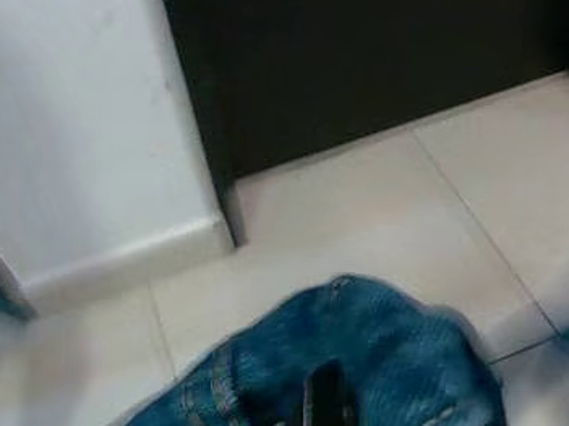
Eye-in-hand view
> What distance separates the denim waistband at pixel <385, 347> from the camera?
10.0 cm
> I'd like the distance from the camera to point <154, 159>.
90.7 cm
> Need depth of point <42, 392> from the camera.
93.8 cm
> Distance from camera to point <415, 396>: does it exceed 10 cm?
no
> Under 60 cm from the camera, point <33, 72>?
no
